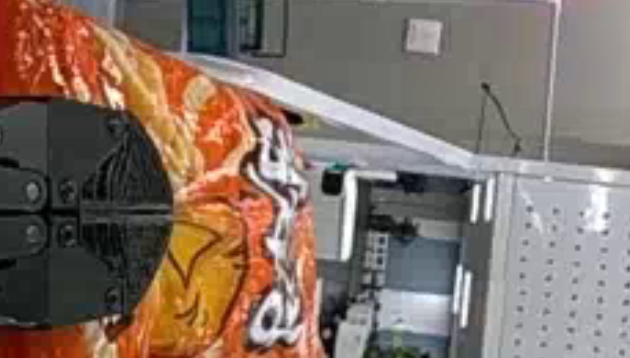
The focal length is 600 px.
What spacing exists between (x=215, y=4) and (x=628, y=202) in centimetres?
149.5

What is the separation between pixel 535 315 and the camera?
0.55 meters

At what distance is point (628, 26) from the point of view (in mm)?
2110

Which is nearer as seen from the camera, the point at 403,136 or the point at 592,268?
the point at 403,136

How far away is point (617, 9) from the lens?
2.12 metres

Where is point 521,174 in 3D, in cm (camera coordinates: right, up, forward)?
(20.2, 0.4, 56.6)

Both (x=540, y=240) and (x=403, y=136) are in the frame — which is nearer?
(x=403, y=136)

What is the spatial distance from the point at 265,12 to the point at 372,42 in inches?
19.05

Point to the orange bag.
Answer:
(202, 279)

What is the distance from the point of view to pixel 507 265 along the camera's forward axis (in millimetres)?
559

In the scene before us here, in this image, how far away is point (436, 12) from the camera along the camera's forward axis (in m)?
2.24

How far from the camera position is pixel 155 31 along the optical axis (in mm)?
2341

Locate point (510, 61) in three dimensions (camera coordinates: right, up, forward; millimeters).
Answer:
(727, 434, 2176)

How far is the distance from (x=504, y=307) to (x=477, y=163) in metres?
0.14

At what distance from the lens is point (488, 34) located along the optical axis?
2198mm

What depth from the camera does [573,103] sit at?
2.12 m

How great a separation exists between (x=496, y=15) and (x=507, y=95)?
30.3cm
